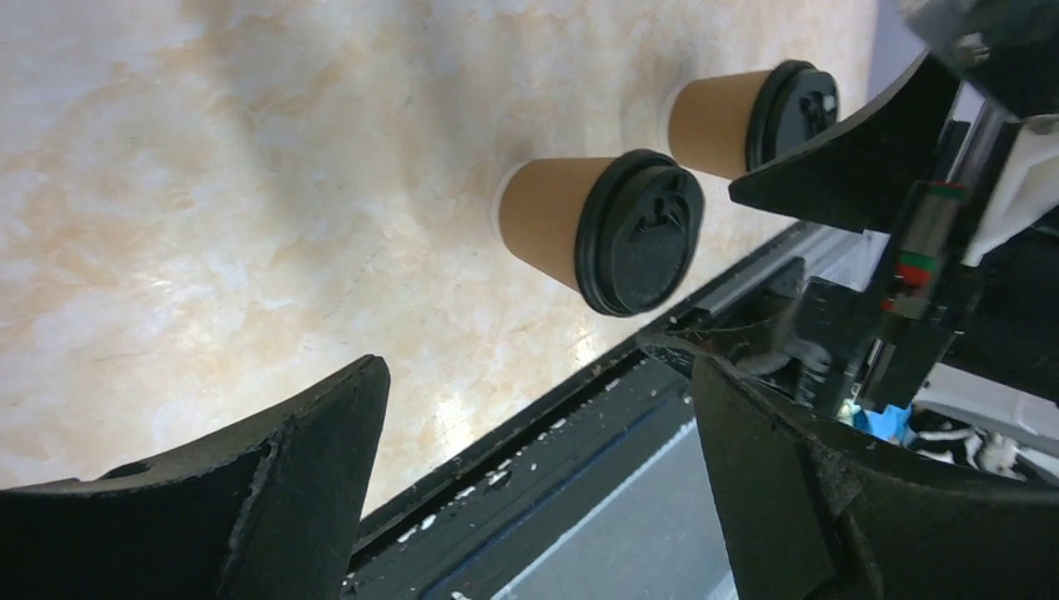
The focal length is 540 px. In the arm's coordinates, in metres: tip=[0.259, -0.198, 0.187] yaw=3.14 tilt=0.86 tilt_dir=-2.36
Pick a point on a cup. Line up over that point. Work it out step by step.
Cup: pixel (597, 215)
Where the gripper would land: (322, 258)
Gap right in the picture ≈ 0.098 m
Gap up in the picture ≈ 0.025 m
Picture right, in the arm's axes = (cos(yaw), sin(yaw)) = (cos(3.14), sin(3.14)) = (-1.000, 0.002)
Picture up, in the arm's axes = (-sin(yaw), cos(yaw)) = (-0.002, -1.000)
Move = gap right * picture right + gap up * picture up = 0.098 * (-1.000, 0.002) + 0.025 * (-0.002, -1.000) = (-0.098, -0.025) m
Goal = tip + move = (0.259, -0.198) + (-0.098, -0.025) = (0.161, -0.223) m
Length of the move = sqrt((-0.098)^2 + (-0.025)^2) = 0.101 m
Lined up before the move (within 0.02 m)? 0.101 >= 0.02, so no
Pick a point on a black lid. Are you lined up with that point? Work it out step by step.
Black lid: pixel (641, 215)
Where the gripper would land: (322, 258)
Gap right in the picture ≈ 0.120 m
Gap up in the picture ≈ 0.024 m
Picture right, in the arm's axes = (cos(yaw), sin(yaw)) = (cos(3.14), sin(3.14)) = (-1.000, 0.002)
Picture up, in the arm's axes = (-sin(yaw), cos(yaw)) = (-0.002, -1.000)
Move = gap right * picture right + gap up * picture up = 0.120 * (-1.000, 0.002) + 0.024 * (-0.002, -1.000) = (-0.120, -0.024) m
Goal = tip + move = (0.259, -0.198) + (-0.120, -0.024) = (0.139, -0.222) m
Length of the move = sqrt((-0.120)^2 + (-0.024)^2) = 0.122 m
Lined up (within 0.02 m)? 0.122 >= 0.02, so no
